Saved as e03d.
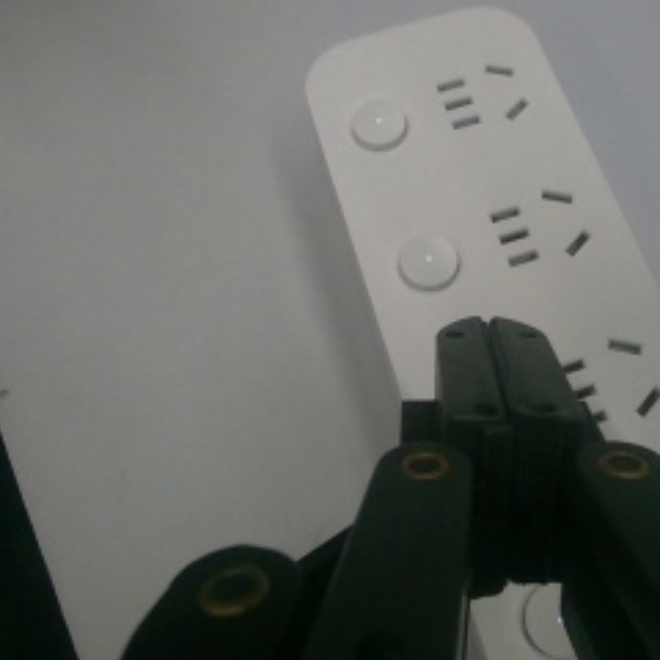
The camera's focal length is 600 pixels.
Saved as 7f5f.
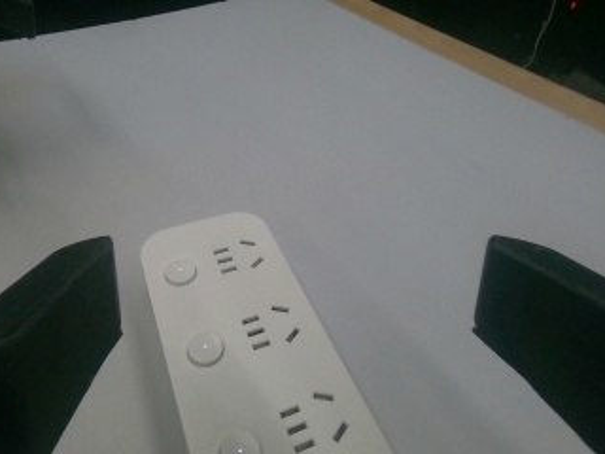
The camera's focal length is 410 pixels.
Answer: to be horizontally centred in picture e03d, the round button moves left.
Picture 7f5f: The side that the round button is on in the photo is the left.
